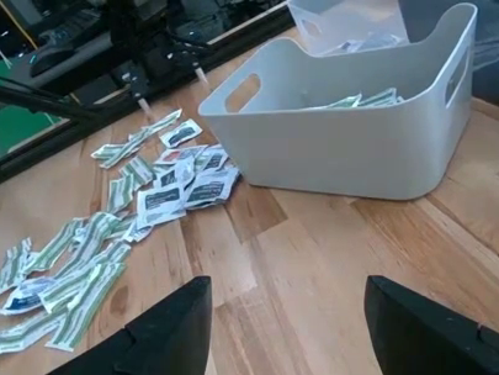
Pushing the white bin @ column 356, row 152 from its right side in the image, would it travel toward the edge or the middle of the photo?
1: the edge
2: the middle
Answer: 2
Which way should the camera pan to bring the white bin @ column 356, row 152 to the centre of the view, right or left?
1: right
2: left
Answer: 1
